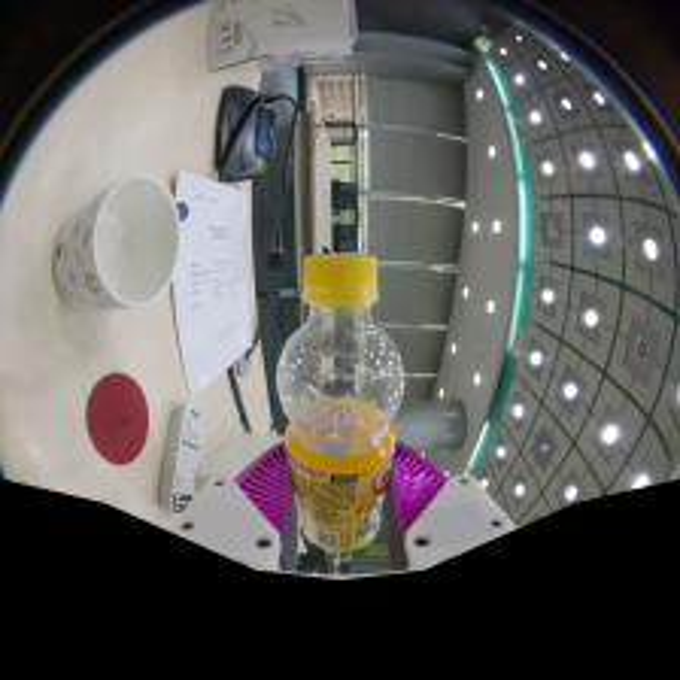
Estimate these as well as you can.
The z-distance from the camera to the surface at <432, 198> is 4.3 m.
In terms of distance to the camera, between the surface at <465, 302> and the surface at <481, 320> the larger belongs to the surface at <465, 302>.
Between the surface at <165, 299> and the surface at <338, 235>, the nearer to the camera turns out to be the surface at <165, 299>.
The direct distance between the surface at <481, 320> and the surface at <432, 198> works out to 2.4 m.
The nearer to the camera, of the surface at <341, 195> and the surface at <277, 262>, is the surface at <277, 262>.
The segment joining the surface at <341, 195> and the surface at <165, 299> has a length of 4.3 m.
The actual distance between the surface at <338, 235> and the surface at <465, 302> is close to 2.7 m.
